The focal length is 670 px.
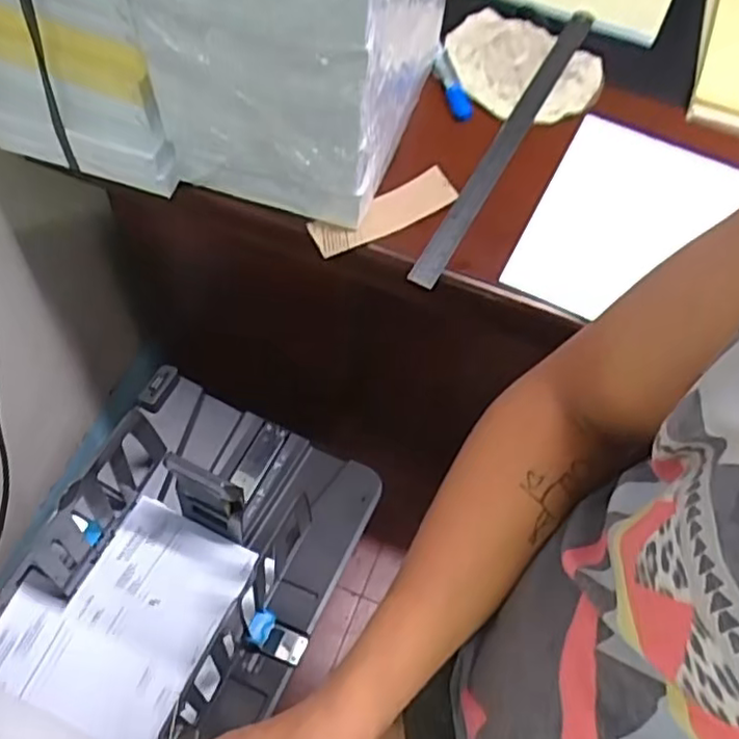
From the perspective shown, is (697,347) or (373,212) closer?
(697,347)

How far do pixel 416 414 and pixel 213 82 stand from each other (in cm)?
63.1

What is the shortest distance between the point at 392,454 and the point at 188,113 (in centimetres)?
69.1

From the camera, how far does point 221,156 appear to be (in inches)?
28.00

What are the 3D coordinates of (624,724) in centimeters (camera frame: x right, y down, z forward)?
(10.0, 14.1, 26.0)

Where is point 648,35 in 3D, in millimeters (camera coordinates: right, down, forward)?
(336, -402, 911)

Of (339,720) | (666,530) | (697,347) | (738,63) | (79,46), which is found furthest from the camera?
(738,63)

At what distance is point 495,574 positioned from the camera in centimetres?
36.7

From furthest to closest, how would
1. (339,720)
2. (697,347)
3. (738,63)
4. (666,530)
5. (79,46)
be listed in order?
(738,63) → (79,46) → (339,720) → (697,347) → (666,530)

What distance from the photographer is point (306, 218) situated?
0.758m

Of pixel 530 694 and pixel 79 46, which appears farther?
pixel 79 46

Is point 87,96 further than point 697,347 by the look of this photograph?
Yes

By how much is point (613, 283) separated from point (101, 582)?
2.380 feet

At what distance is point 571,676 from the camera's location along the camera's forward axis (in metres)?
0.287

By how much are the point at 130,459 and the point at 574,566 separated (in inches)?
28.33

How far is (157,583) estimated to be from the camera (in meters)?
0.839

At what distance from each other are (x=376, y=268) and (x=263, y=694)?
535mm

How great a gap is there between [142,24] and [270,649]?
70.2cm

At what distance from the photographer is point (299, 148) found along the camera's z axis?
67.2cm

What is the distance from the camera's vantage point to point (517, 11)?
0.876 metres

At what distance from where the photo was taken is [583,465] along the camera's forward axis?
1.239 ft

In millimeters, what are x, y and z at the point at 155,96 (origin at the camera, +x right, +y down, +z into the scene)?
(-215, -266, 680)

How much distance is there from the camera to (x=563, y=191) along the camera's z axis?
2.546 feet
